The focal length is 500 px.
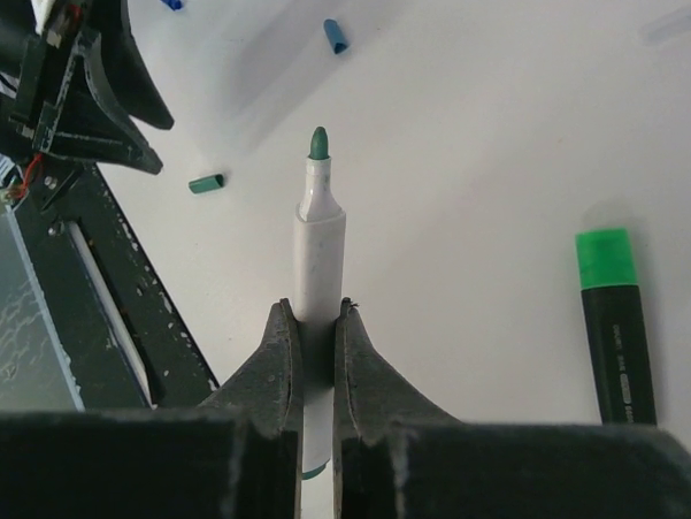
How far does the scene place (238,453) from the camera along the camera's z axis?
0.033 m

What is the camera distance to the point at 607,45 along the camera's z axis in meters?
0.314

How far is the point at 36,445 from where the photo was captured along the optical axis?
3.2 centimetres

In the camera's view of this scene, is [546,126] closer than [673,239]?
No

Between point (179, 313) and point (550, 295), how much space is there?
0.927 ft

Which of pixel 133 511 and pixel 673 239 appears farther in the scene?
pixel 673 239

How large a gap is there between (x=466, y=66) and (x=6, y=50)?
297 millimetres

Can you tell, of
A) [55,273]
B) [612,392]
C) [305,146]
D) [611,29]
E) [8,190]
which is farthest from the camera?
[8,190]

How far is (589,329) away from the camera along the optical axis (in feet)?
0.876

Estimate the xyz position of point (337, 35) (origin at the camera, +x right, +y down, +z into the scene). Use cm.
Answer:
(-0.7, -18.4, 40.5)

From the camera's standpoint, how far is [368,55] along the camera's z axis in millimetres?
394

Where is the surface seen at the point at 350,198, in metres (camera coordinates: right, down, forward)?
(0.003, -0.045, 0.366)

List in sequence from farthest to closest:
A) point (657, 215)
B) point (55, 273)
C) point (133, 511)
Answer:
point (55, 273) → point (657, 215) → point (133, 511)

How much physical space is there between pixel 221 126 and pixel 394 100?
0.167 metres

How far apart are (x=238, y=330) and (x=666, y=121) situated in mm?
310

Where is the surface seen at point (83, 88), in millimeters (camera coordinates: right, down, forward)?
(-167, -109, 306)

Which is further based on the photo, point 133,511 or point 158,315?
point 158,315

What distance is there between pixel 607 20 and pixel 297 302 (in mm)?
310

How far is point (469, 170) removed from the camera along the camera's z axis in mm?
331

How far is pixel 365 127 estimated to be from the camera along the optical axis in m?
0.377

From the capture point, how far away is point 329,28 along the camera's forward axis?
40.9cm

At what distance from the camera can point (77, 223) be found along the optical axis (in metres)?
0.497

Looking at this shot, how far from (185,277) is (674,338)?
34.3cm
